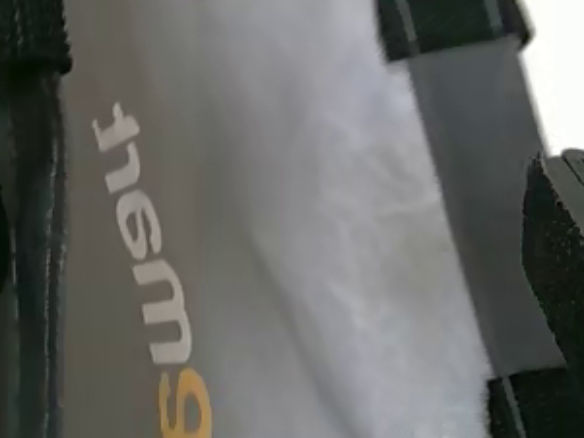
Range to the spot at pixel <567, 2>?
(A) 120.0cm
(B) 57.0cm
B

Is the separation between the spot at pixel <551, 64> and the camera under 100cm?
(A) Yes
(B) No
A

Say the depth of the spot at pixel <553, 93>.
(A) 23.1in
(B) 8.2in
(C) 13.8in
A

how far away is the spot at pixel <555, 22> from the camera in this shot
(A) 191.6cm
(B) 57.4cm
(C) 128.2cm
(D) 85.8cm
B

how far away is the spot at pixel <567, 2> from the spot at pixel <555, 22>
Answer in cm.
1.7cm

